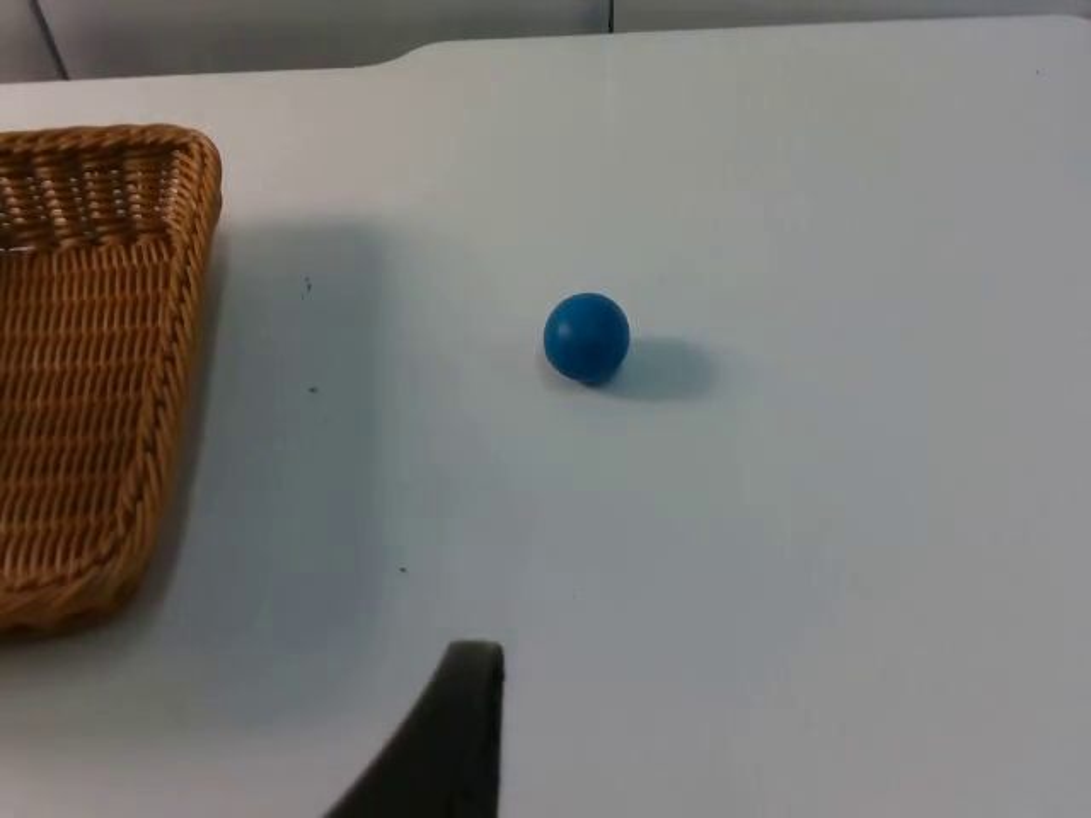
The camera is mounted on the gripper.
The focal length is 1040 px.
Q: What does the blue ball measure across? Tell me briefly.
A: Measured across, the blue ball comes to 41 millimeters.
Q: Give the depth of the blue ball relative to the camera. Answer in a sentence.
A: From the viewpoint of this photo, the blue ball is 502 millimeters away.
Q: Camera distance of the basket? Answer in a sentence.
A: The image puts the basket at a depth of 571 millimeters.
